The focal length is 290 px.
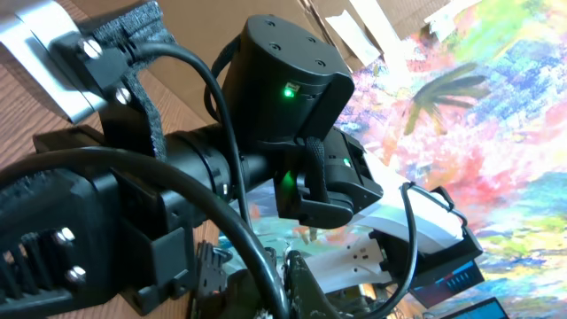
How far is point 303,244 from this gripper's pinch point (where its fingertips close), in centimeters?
137.6

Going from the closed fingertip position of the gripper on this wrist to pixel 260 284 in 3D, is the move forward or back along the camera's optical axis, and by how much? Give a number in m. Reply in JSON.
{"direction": "back", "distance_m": 0.025}

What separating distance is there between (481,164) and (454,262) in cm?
98.6

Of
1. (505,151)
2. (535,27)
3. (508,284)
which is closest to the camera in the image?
(535,27)

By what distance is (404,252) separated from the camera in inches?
15.18

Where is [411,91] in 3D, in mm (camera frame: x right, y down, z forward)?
(395, -212, 892)

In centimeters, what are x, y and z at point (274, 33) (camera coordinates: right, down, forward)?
(-0.6, -7.3, 16.5)

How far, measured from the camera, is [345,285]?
1.405 ft

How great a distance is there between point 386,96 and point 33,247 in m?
0.913

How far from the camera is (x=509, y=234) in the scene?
1550 mm

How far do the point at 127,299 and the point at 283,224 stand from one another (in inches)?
46.22

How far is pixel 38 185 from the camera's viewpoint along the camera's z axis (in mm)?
119

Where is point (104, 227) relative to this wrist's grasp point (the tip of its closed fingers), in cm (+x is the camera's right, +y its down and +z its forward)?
(-8.1, -0.3, 3.5)

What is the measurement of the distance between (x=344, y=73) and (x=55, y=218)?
0.521ft

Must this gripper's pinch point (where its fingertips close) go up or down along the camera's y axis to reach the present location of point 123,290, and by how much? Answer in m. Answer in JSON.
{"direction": "down", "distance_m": 0.032}

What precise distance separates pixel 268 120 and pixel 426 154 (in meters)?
1.060

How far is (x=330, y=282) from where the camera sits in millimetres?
428

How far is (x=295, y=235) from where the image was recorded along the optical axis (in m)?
1.362

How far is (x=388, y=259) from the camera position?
403 mm

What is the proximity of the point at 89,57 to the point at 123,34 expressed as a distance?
19 mm

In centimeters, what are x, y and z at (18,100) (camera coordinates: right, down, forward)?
(-41.7, -9.3, 44.7)

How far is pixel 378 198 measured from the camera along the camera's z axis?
239 millimetres

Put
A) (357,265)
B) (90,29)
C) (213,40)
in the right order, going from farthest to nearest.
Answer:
(213,40) > (357,265) > (90,29)

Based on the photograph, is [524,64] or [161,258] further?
[524,64]

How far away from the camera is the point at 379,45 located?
0.770 m

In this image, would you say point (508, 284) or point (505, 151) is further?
point (508, 284)

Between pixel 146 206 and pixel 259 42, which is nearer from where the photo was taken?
pixel 146 206
